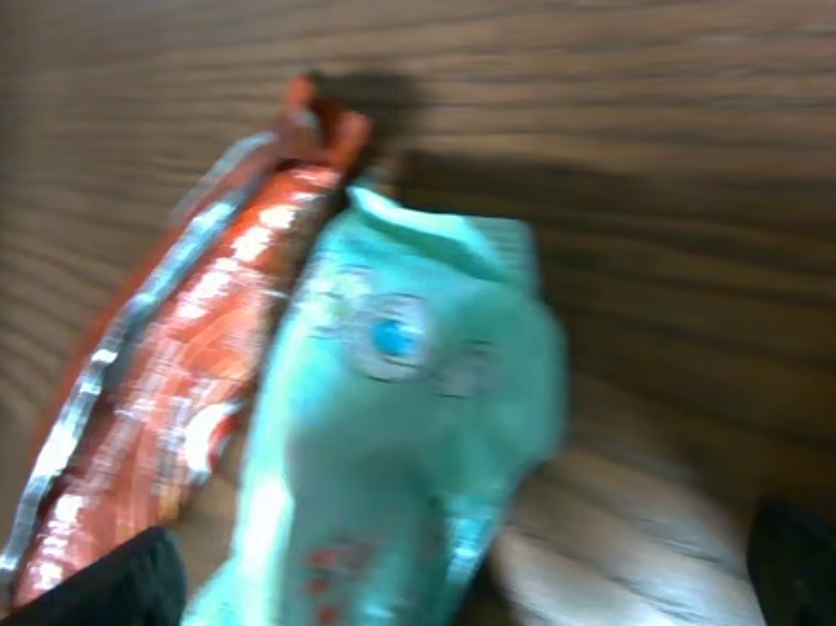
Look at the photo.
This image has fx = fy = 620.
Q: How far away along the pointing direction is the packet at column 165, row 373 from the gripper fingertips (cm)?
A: Around 5.2 centimetres to go.
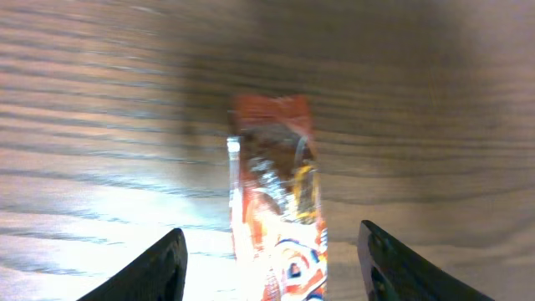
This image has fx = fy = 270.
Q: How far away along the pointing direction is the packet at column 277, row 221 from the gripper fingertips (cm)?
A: Around 3.1 centimetres to go.
